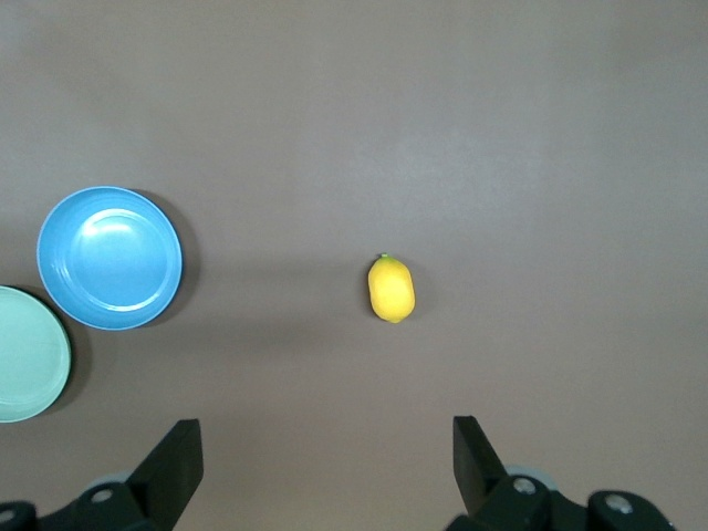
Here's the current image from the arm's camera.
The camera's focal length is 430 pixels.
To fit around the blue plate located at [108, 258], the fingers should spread 7.8 inches.
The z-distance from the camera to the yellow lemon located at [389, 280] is 21.8 inches.
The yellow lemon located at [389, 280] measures 2.2 inches across.
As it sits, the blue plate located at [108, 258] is 0.9 inches tall.
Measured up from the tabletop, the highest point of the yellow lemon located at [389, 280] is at 2.1 inches.
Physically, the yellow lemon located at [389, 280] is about 3.6 inches in length.
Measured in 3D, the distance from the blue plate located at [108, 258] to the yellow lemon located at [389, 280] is 15.5 inches.
